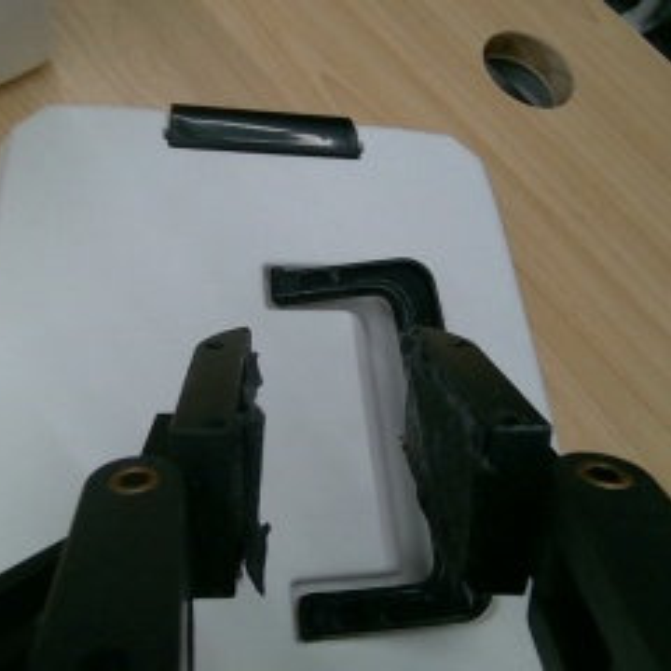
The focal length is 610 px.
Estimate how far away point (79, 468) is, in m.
0.161
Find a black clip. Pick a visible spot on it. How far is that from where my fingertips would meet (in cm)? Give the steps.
Where the fingertips would meet: at (326, 370), depth ≈ 11.2 cm
Black clip: at (264, 130), depth ≈ 21.5 cm
Ahead = object depth − fingertip depth = 21.5 − 11.2 = 10.3 cm
Right of the fingertips ≈ -1.4 cm
Down from the fingertips ≈ -7.9 cm
Distance = √(ahead² + right² + down²) = √(10.3² + (-1.4)² + (-7.9)²) = 13.1 cm
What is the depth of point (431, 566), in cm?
17.0
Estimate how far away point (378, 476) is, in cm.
17.8
